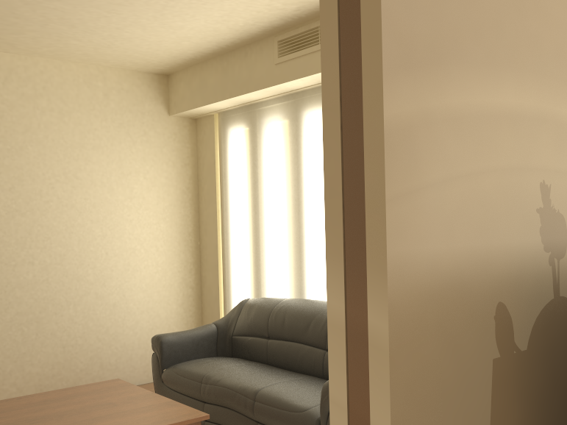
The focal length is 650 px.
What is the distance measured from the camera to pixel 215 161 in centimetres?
646

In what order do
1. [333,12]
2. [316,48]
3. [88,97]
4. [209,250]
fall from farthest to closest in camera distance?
[209,250], [88,97], [316,48], [333,12]

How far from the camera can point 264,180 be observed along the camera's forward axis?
5788 millimetres

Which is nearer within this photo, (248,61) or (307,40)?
(307,40)

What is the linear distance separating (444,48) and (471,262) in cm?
29

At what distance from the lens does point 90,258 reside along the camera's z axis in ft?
19.7

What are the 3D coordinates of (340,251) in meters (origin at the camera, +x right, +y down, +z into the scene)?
(0.07, 0.05, 0.83)

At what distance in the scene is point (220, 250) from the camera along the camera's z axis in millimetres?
6459

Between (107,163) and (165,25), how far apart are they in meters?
1.72

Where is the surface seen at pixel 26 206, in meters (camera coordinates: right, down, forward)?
(-2.19, -0.04, 5.70)

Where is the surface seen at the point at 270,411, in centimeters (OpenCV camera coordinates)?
(-8, 123, 400)

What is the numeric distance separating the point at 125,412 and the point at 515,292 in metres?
3.16

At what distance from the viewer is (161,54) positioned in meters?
5.76

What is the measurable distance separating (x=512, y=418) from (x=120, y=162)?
18.6ft

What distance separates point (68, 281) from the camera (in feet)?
19.3

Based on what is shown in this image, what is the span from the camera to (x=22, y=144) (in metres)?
5.69

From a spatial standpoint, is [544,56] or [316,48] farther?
[316,48]

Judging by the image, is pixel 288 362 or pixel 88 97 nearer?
pixel 288 362

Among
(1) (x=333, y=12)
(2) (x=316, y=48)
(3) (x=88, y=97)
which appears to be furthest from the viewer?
(3) (x=88, y=97)

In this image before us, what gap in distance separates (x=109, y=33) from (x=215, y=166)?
1761 mm

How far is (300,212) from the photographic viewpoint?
17.7ft

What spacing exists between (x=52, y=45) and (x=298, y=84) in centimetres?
204

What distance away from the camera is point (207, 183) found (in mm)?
6572
